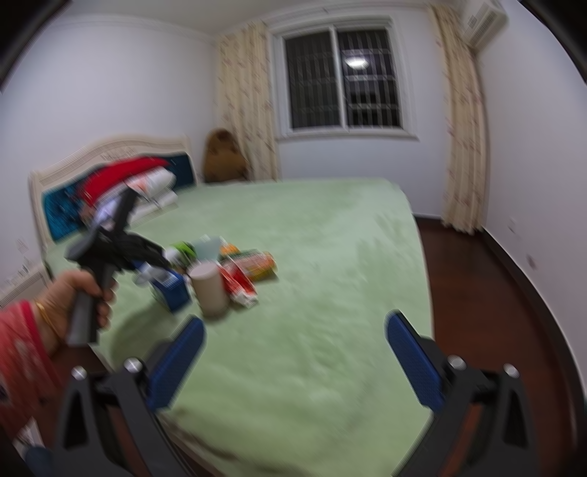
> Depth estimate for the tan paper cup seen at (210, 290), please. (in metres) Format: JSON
{"answer_m": 0.30}
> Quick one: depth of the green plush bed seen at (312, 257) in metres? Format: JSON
{"answer_m": 0.48}
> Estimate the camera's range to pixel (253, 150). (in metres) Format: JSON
{"answer_m": 2.41}
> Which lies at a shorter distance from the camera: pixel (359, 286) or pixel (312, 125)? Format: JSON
{"answer": "pixel (359, 286)"}
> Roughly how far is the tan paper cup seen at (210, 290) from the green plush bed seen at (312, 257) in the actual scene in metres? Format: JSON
{"answer_m": 0.24}
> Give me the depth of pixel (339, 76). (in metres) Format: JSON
{"answer_m": 1.96}
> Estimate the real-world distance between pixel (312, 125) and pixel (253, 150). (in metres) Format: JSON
{"answer_m": 0.77}
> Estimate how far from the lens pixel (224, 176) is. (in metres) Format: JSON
{"answer_m": 2.35}
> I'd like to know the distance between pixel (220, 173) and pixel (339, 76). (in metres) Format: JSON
{"answer_m": 1.81}
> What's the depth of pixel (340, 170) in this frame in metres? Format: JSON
{"answer_m": 2.28}
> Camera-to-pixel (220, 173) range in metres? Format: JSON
{"answer_m": 2.32}
